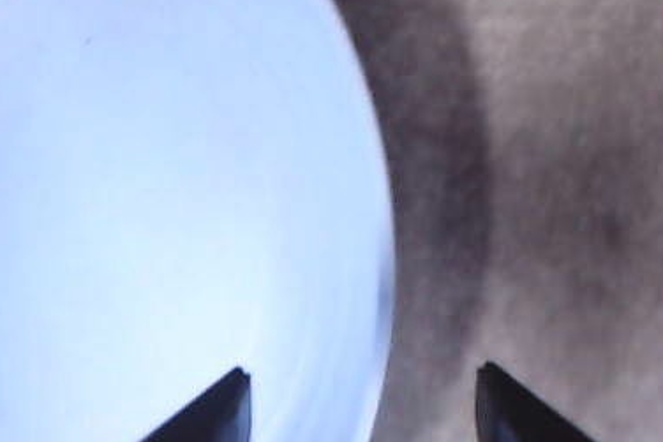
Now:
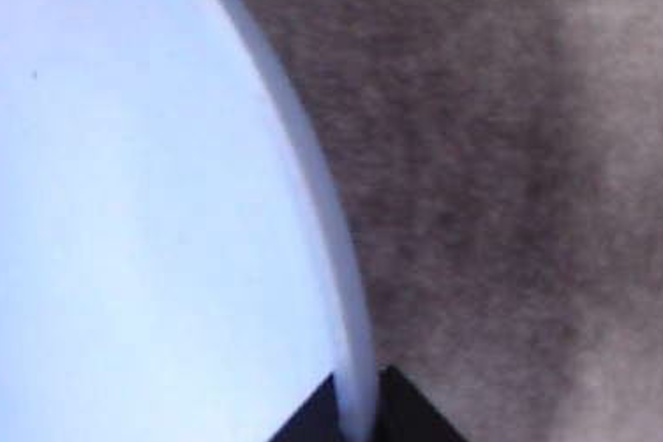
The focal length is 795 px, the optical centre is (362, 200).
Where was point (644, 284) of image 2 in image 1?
[546, 260]
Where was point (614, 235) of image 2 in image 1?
[520, 218]
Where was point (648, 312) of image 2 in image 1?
[550, 285]
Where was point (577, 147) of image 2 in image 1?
[487, 142]
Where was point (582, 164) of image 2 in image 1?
[492, 157]
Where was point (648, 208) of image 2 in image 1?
[547, 193]
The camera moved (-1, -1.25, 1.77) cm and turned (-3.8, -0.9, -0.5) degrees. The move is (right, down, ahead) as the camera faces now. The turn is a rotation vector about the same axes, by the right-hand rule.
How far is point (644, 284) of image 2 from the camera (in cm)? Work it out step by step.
In image 1: (546, 260)
Lens distortion: small
With the camera's turn undone = (546, 260) rotated by (3.8, 0.9, 0.5) degrees = (558, 209)
Parallax in x = 558 - 644 = -86 px
Pixels from centre = 558 - 362 = 196 px
Depth = (focal length * move right - pixels from centre * move ahead) / parallax = (795 * (-1) - 196 * 1.77) / (-86) = (-795 - 346.92) / (-86) = -1141.92 / (-86) = 13.3 cm
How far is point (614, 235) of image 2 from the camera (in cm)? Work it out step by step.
In image 1: (520, 218)
Lens distortion: small
With the camera's turn undone = (520, 218) rotated by (3.8, 0.9, 0.5) degrees = (533, 167)
Parallax in x = 533 - 614 = -81 px
Pixels from centre = 533 - 362 = 171 px
Depth = (focal length * move right - pixels from centre * move ahead) / parallax = (795 * (-1) - 171 * 1.77) / (-81) = (-795 - 302.67) / (-81) = -1097.67 / (-81) = 13.6 cm
